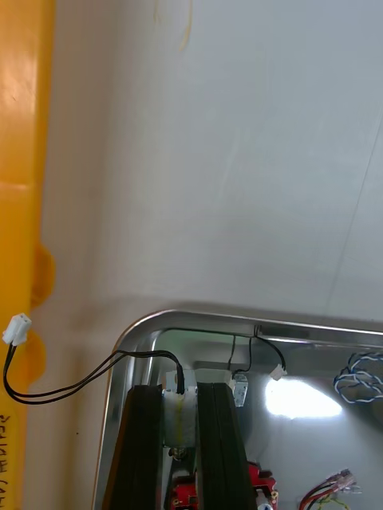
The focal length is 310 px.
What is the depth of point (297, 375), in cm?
24.6
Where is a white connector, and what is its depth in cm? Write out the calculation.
Location: (16, 331)
Endpoints: (12, 344), (22, 313)
Apparent span = sqrt((22 - 12)**2 + (344 - 313)**2) = 33 px
Actual span ~ 1.5 cm
Distance from the camera = focal length * actual span / apparent span = 310 * 1.5 / 33 = 14.1 cm
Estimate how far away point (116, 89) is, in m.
0.18
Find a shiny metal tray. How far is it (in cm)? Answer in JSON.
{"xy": [301, 427], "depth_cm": 26.0}
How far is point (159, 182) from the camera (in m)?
0.20
